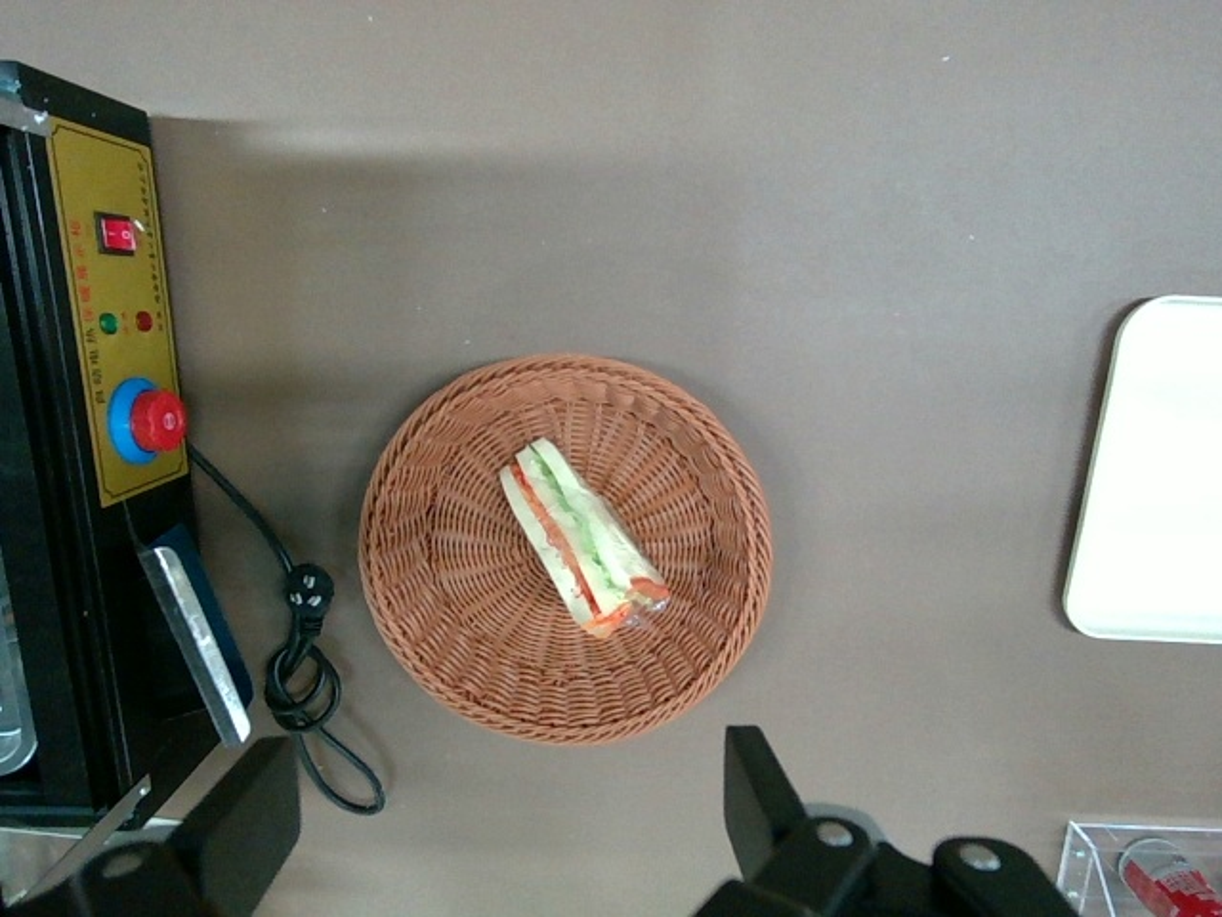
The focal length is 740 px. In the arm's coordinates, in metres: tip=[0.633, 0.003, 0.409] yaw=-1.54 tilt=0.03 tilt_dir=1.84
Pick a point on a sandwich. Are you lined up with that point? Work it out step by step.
Sandwich: at (579, 539)
Spot straight below the gripper: (612, 447)
Offset right in the image ≈ -0.019 m
Offset up in the image ≈ -0.047 m
Image right, in the arm's axes = (cos(yaw), sin(yaw)) = (cos(-1.54), sin(-1.54)) = (0.031, -1.000)
Image up, in the arm's axes = (-sin(yaw), cos(yaw)) = (1.000, 0.031)
Move = offset right × image right + offset up × image up = -0.019 × (0.031, -1.000) + (-0.047) × (1.000, 0.031) = (-0.048, 0.018) m
Target = tip + move = (0.633, 0.003) + (-0.048, 0.018) = (0.585, 0.021) m
Distance to move = √((-0.048)² + 0.018²) = 0.051 m
Lined up (within 0.02 m)? 0.051 ≥ 0.02, so no
